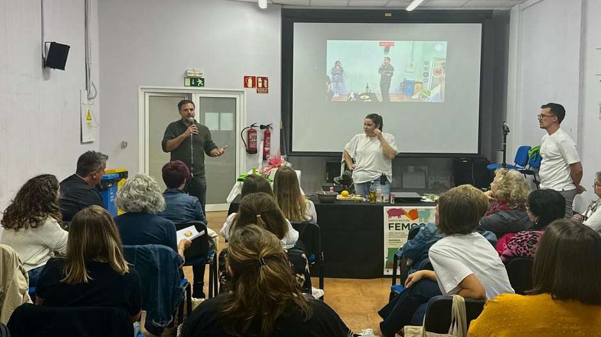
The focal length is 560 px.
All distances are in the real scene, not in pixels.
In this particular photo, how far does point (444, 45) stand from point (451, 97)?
80cm

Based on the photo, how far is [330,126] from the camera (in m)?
8.68

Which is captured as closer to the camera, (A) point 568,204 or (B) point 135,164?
(A) point 568,204

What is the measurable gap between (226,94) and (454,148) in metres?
3.63

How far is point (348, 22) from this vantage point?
853 centimetres

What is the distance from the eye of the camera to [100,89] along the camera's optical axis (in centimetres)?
815

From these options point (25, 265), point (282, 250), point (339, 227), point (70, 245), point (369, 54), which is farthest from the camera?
point (369, 54)

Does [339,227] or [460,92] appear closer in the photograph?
[339,227]

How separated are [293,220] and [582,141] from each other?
3.89 m

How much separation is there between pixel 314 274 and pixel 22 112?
3157mm

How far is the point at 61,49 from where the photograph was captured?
5977 millimetres

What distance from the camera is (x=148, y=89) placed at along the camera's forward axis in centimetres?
827

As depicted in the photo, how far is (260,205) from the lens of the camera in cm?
298

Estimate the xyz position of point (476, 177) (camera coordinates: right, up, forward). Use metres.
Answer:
(2.74, -0.14, 8.68)

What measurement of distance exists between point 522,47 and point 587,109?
2.38m

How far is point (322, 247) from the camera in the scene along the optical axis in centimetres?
500

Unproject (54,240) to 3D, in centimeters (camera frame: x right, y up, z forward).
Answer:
(-136, -40, 308)

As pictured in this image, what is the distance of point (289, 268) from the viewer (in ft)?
5.63

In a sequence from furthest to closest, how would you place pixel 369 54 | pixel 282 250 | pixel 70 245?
pixel 369 54, pixel 70 245, pixel 282 250

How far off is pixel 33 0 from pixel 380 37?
16.1 ft

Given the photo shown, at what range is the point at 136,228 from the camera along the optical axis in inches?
123

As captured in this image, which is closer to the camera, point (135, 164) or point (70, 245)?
point (70, 245)

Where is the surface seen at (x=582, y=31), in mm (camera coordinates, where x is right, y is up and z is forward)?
(3204, 1560, 6328)
